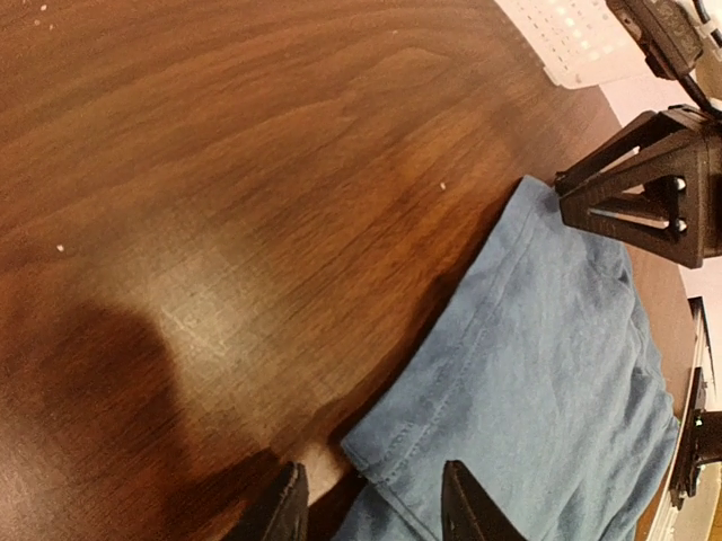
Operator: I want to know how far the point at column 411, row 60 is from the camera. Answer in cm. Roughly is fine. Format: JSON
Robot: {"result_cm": 17}
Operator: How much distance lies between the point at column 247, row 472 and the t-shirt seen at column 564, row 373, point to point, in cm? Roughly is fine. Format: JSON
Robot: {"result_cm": 15}
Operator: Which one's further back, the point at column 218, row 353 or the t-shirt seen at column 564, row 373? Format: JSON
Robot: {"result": "t-shirt seen at column 564, row 373"}
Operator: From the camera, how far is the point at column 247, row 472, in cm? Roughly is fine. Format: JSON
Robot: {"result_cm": 10}
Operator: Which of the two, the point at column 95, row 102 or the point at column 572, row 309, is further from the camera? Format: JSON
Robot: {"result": "point at column 572, row 309"}
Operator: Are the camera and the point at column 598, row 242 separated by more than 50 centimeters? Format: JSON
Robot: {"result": false}
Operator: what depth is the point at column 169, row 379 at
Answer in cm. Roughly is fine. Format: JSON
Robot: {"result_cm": 9}
